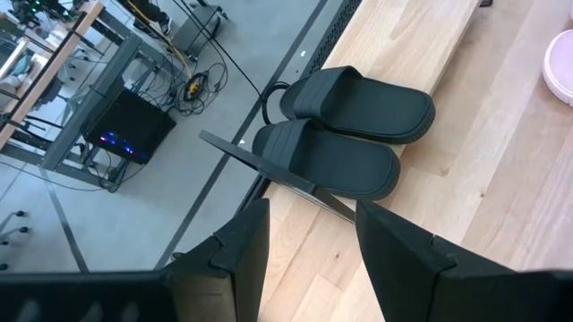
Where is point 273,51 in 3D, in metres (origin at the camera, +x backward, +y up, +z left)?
(-2.088, 0.810, 0.112)

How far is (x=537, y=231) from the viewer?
1.016ft

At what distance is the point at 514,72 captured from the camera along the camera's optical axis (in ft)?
1.265

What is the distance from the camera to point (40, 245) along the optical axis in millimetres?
2743

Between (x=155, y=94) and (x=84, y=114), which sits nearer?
(x=84, y=114)

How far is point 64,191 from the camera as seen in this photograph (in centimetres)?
293.4

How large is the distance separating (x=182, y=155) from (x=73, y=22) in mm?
1145

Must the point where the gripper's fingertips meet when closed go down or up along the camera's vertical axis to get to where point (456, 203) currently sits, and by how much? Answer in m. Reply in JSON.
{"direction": "down", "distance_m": 0.031}

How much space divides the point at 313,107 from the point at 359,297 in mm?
259

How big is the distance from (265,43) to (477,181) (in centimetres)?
207.9

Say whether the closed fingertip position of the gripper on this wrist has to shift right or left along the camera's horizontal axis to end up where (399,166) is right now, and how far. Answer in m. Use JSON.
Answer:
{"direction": "right", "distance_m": 0.125}

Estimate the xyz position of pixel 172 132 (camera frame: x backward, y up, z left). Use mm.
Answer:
(-2339, 249, 944)

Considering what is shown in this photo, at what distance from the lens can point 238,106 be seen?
2032mm

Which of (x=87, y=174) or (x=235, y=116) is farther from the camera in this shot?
(x=87, y=174)

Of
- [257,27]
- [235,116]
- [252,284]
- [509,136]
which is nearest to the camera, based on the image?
[252,284]

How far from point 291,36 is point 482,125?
189.7 centimetres

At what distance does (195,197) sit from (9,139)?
54.60 inches

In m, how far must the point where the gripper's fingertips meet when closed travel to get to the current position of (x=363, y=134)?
0.297

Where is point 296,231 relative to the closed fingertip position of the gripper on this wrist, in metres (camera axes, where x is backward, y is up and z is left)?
(-0.349, -0.088, -0.002)

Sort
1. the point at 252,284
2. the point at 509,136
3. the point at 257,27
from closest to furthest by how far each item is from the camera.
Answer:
the point at 252,284, the point at 509,136, the point at 257,27

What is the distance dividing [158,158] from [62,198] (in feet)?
4.779

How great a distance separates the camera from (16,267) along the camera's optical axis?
9.169 feet

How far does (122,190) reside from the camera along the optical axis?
2399mm

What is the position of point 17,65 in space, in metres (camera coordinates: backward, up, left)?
(-2.027, 0.691, 1.915)

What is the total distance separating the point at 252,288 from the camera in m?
0.078

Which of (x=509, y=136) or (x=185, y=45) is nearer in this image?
(x=509, y=136)

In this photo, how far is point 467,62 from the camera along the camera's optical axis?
424mm
